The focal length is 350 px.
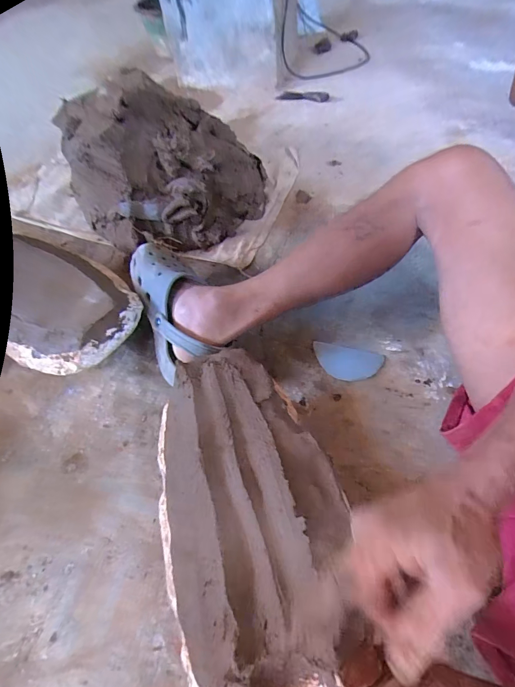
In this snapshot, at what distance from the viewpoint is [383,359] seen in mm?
557

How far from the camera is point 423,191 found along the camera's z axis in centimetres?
49.7

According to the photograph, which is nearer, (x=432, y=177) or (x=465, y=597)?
(x=465, y=597)

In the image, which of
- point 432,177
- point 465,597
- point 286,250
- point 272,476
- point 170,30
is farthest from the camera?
point 170,30

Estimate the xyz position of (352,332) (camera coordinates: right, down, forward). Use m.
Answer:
(0.161, -0.019, 0.599)

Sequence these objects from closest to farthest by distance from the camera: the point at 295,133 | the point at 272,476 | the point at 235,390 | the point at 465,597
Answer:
the point at 465,597, the point at 272,476, the point at 235,390, the point at 295,133

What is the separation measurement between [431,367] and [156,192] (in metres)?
0.600

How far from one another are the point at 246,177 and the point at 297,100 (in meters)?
0.607

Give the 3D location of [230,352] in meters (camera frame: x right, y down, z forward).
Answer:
(-0.035, 0.012, 0.452)

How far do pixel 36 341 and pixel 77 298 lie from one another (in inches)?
3.41

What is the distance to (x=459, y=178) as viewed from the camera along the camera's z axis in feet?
1.567

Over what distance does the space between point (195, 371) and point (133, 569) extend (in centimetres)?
24.6

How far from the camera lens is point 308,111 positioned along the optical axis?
43.25 inches

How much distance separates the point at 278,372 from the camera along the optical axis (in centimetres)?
55.2

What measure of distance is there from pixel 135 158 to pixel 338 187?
46.3cm

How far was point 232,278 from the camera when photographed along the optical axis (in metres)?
0.705

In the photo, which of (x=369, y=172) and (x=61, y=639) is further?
(x=369, y=172)

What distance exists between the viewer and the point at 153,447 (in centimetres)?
50.7

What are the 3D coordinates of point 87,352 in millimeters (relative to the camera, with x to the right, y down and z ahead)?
(-244, 13, 508)

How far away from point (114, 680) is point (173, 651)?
0.064 m

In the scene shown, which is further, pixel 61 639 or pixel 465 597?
pixel 61 639

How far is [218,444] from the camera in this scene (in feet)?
1.363

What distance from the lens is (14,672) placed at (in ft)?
1.247
